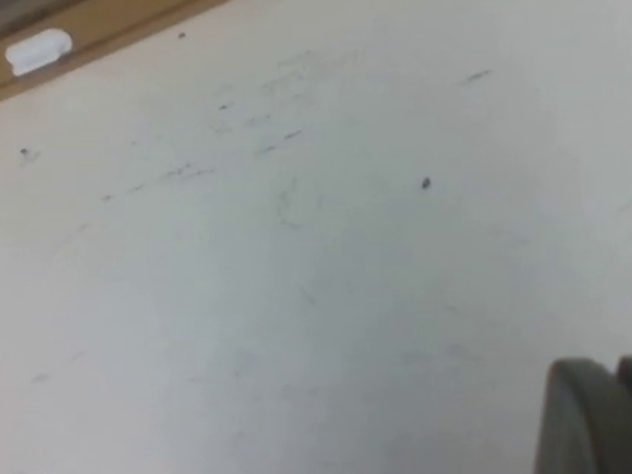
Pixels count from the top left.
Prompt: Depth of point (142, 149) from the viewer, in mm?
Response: 431

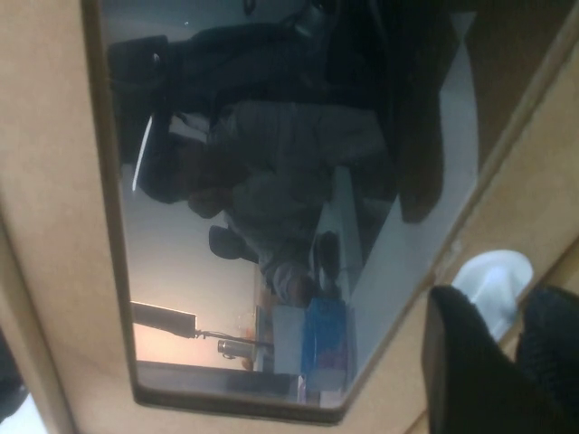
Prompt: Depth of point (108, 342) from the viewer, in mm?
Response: 161

